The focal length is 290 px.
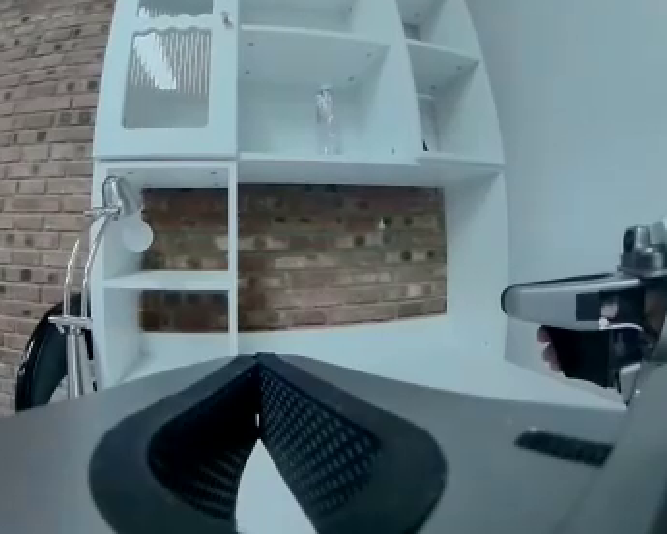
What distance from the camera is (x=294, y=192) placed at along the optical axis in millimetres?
862

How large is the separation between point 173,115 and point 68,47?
0.714m

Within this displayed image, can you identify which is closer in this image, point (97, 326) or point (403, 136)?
point (97, 326)

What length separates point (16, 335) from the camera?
0.599m

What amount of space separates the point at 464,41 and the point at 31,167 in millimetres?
1413

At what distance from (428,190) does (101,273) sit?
1.008 meters

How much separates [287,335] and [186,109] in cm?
63.8

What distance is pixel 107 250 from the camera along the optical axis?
1.506 ft

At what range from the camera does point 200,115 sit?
0.470 meters

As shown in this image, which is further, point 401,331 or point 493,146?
point 401,331

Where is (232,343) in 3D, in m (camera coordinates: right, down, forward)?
(-0.190, 0.157, 0.558)

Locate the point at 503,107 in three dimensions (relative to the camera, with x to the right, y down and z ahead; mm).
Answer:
(691, -567, 1006)

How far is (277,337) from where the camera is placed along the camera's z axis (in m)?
0.818

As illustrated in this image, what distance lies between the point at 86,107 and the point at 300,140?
0.705m

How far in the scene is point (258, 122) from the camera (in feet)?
2.407

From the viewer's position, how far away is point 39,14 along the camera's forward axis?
1.476 feet

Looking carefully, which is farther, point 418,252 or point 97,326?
point 418,252

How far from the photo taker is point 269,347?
80.9 centimetres

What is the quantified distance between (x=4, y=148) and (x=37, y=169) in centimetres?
17.7

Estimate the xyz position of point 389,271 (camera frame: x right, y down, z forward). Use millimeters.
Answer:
(184, 17, 998)

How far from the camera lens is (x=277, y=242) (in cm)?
86.0
